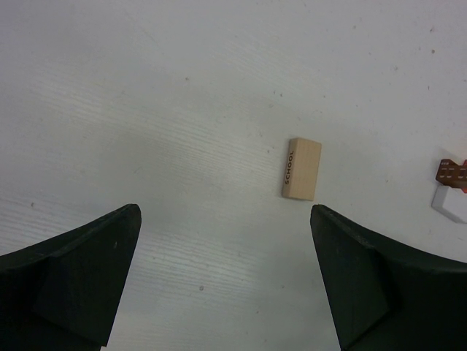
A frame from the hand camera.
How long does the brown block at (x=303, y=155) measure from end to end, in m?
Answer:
0.058 metres
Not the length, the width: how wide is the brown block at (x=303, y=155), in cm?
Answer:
3.2 centimetres
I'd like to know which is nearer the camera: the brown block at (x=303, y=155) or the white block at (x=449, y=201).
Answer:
the brown block
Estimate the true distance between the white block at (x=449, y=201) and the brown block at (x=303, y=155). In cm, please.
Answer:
23.3 centimetres
